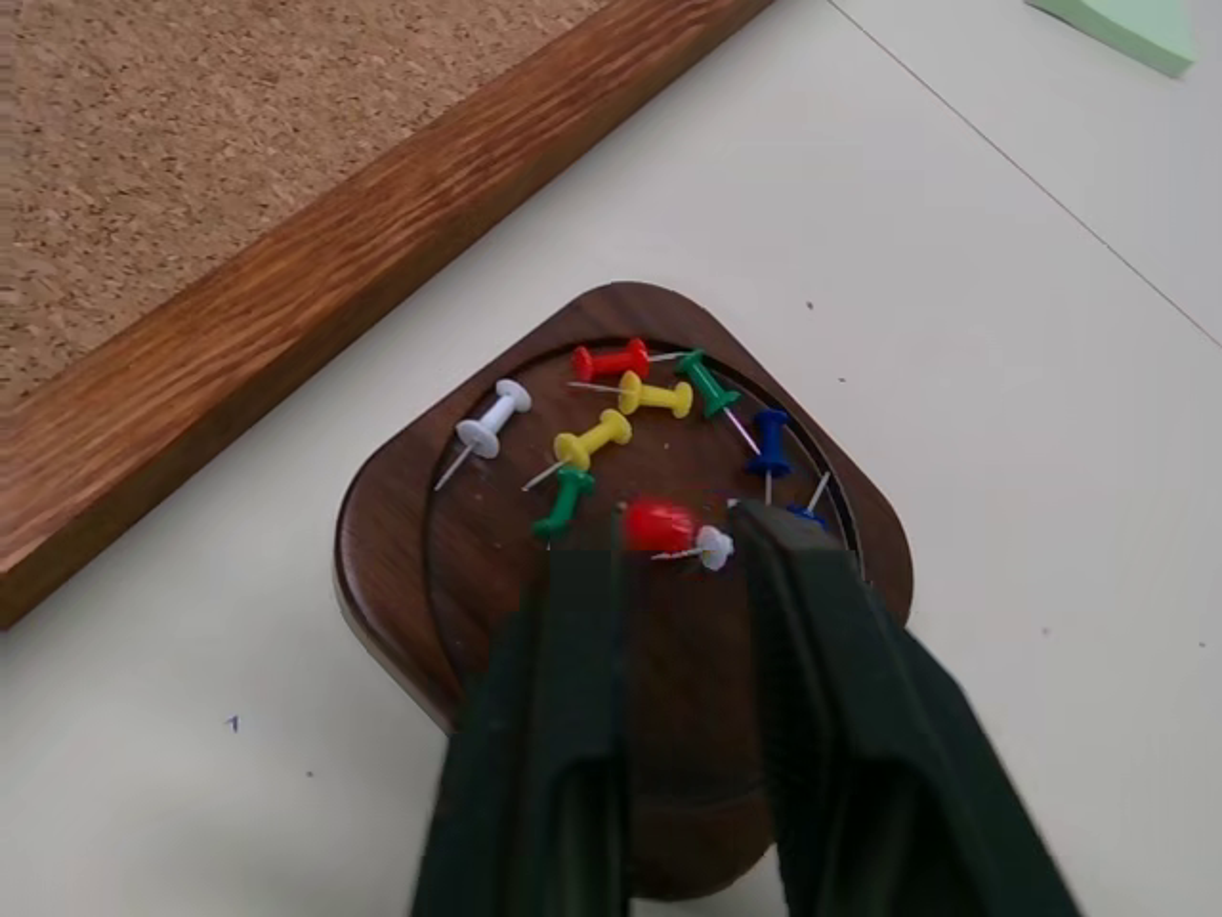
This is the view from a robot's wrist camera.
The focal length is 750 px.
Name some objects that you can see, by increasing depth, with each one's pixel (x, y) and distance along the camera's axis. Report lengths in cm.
cork board: [105, 440]; 10.6 cm
white push pin: [478, 436]; 12.7 cm
cork board: [157, 140]; 12.7 cm
green push pin: [573, 482]; 13.2 cm
red push pin: [650, 526]; 13.3 cm
yellow push pin: [569, 449]; 13.3 cm
white push pin: [713, 547]; 13.7 cm
yellow push pin: [632, 392]; 14.2 cm
red push pin: [634, 358]; 14.6 cm
blue push pin: [770, 463]; 14.7 cm
green push pin: [716, 400]; 15.0 cm

